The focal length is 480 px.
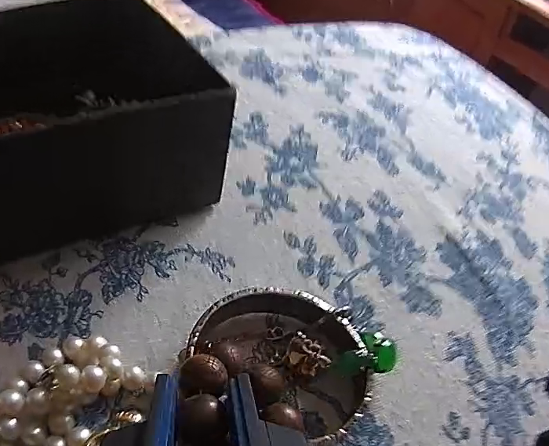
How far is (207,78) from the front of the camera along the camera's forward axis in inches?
7.13

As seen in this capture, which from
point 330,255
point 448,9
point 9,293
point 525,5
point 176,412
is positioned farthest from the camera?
point 448,9

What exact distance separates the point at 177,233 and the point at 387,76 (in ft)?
0.733

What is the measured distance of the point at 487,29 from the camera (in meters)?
1.171

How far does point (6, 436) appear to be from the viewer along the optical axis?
0.110 m

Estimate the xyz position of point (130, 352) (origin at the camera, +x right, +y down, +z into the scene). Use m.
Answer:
(-0.047, 0.042, 0.149)

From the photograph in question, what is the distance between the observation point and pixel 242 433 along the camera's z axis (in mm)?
92

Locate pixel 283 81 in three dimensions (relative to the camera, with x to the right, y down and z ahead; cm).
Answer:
(0.7, -9.1, 30.0)

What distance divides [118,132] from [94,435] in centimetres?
9.6

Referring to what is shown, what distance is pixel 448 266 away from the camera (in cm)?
20.8

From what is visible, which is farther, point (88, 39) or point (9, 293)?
point (88, 39)

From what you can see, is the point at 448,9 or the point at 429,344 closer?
the point at 429,344

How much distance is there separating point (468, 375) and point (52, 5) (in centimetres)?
25.9

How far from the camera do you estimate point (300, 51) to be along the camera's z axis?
33.9 centimetres

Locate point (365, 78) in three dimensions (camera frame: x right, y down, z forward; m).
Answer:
(0.066, -0.102, 0.328)

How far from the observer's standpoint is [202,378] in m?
0.120

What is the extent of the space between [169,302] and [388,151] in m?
0.156

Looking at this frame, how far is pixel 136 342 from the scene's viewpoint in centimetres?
15.2

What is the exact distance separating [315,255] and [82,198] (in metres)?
0.094

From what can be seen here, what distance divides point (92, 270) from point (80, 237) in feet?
0.050

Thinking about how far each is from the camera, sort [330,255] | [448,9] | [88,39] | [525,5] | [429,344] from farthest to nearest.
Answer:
[448,9] > [525,5] > [88,39] > [330,255] > [429,344]

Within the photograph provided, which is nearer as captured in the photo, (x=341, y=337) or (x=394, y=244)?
(x=341, y=337)

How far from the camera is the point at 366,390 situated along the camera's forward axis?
0.145m
